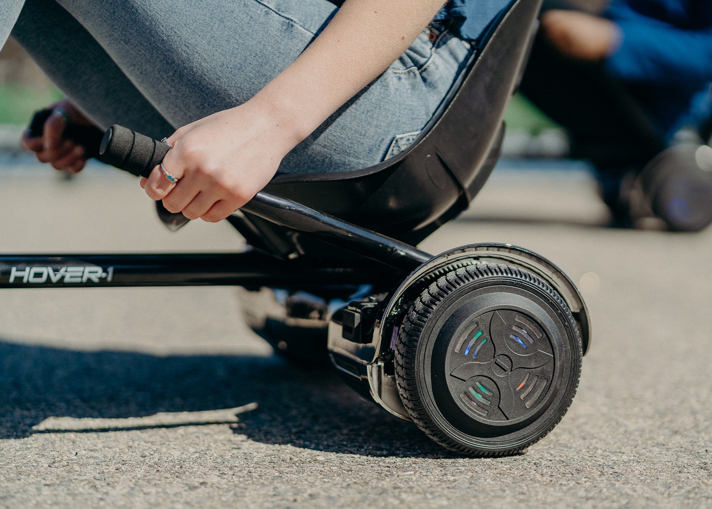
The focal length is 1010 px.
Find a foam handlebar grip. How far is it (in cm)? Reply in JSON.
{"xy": [131, 151], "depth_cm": 84.1}
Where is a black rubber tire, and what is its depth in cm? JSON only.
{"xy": [428, 339], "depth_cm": 92.7}
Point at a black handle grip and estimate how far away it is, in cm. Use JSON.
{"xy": [69, 132], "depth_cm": 113.5}
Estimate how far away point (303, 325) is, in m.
1.170
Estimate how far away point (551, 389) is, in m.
0.955
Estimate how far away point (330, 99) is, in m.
0.884
